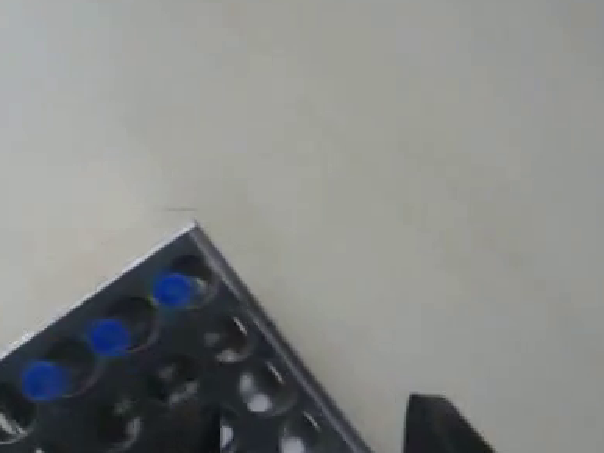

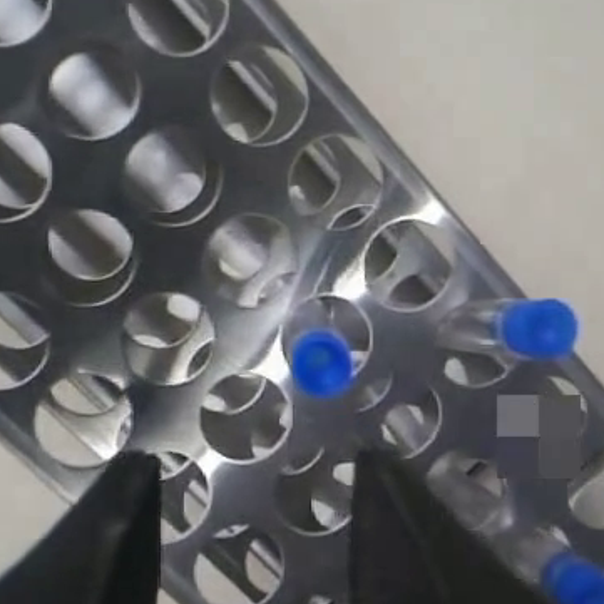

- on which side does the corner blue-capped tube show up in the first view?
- left
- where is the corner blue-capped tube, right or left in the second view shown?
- right
